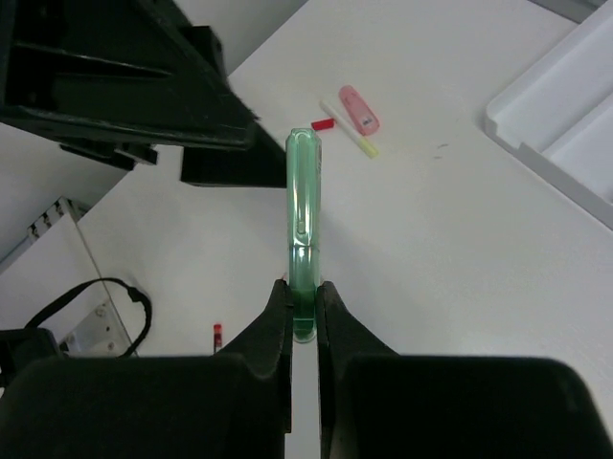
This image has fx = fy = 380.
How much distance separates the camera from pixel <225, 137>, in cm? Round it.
About 13 cm
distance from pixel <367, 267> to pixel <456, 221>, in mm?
About 113 mm
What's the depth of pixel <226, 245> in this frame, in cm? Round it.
About 52 cm
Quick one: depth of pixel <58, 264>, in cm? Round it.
About 60 cm
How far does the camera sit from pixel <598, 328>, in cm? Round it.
About 35 cm
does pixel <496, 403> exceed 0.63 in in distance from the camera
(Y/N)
Y
